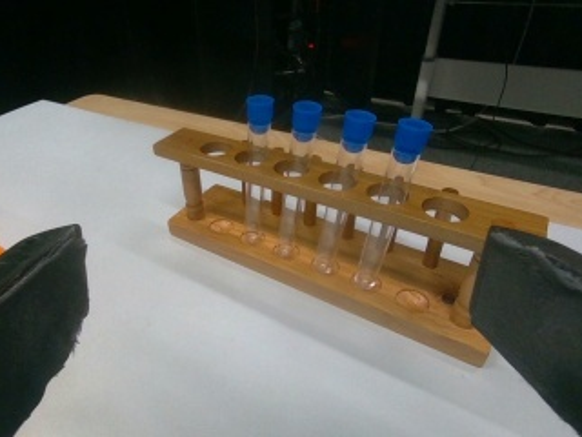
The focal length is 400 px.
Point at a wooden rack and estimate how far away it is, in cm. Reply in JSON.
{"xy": [419, 304], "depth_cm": 24.5}
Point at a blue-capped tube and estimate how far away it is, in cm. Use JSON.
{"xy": [306, 110], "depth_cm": 22.2}
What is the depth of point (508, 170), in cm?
154.7
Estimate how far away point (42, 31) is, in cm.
128.1
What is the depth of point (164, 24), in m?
1.522
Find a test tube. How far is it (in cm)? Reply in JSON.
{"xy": [413, 132], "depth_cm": 19.4}
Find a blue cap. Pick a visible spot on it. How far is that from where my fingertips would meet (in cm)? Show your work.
Where the fingertips would meet: pixel (269, 240), depth ≈ 11.2 cm
Blue cap: pixel (359, 119), depth ≈ 21.0 cm
Ahead = object depth - fingertip depth = 21.0 - 11.2 = 9.8 cm
Right of the fingertips ≈ 5.6 cm
Down from the fingertips ≈ -5.9 cm
Total distance = sqrt(ahead^2 + right^2 + down^2) = sqrt(9.8^2 + 5.6^2 + (-5.9)^2) = 12.7 cm
